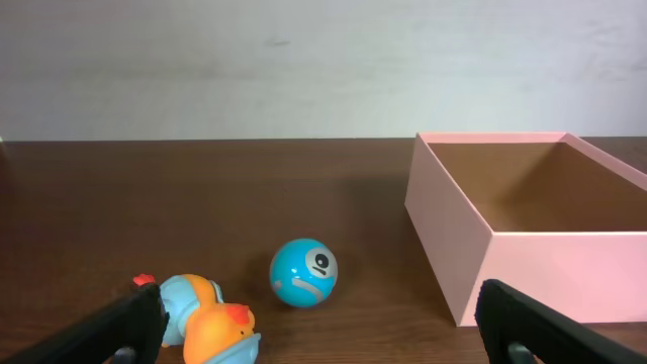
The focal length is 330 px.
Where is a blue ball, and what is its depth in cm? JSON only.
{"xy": [304, 263], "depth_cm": 26.2}
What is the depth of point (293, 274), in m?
0.258
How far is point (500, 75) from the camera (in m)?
0.581
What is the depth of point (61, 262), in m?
0.334
